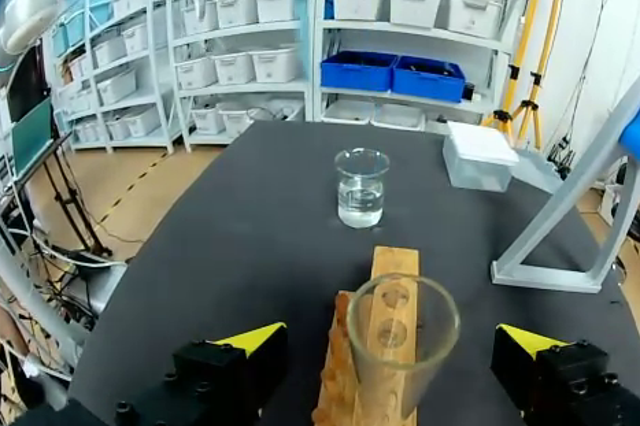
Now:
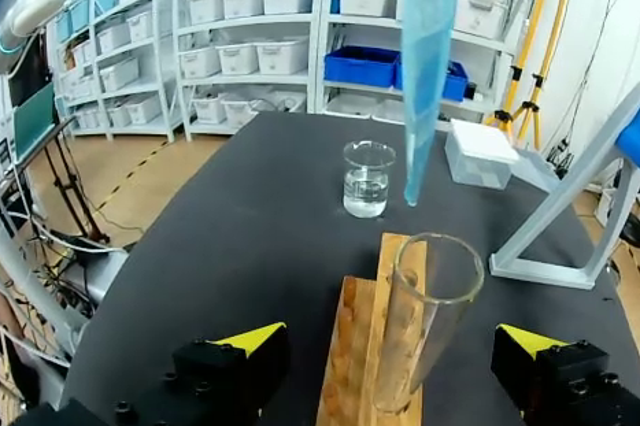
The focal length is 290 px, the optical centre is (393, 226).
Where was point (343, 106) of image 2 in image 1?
[341, 112]
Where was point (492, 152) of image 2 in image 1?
[491, 154]
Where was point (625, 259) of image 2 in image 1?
[630, 255]
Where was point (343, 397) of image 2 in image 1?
[339, 417]
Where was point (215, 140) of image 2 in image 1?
[213, 150]
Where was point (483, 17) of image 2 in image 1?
[477, 16]
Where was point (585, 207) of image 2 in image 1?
[588, 204]
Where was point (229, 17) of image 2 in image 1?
[224, 26]
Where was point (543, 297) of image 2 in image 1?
[546, 300]
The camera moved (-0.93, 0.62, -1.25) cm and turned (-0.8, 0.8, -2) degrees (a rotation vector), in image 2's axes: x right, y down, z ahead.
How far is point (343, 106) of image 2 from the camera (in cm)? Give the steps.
Match in image 1: (341, 112)
Lens distortion: too large to triangulate
Estimated depth: about 189.1 cm
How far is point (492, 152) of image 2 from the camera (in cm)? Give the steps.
Match in image 1: (491, 154)
Lens distortion: too large to triangulate
Estimated depth: about 44.0 cm
